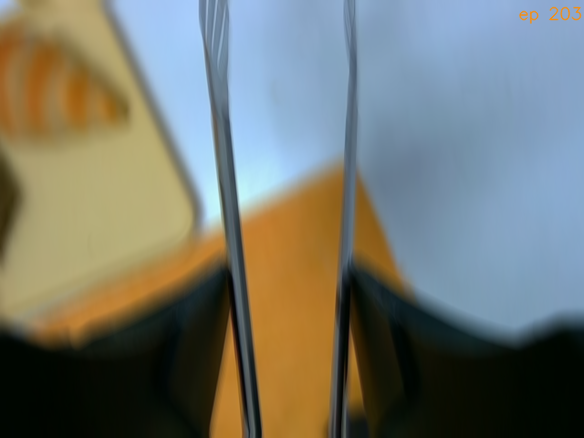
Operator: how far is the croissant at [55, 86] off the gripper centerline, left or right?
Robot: Roughly 6.5 inches to the left.
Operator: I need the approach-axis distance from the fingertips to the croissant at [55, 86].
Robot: 5.9 inches more.
